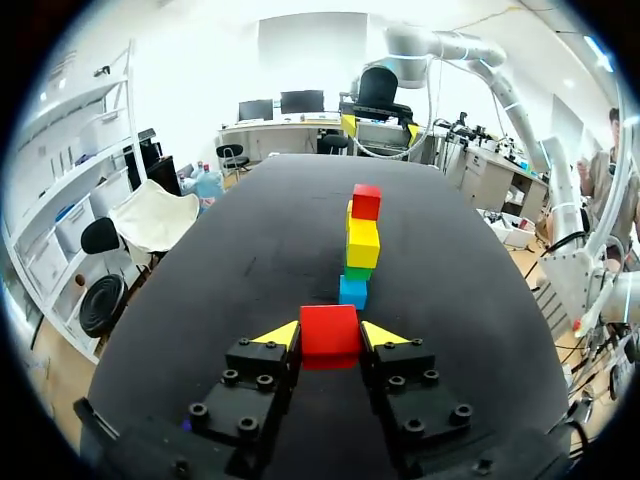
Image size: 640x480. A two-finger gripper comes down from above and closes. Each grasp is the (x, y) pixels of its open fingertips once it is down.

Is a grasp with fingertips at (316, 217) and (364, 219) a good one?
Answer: No

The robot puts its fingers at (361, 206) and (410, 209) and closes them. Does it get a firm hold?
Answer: No

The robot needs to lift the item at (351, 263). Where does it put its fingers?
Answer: [[339, 219], [387, 222]]

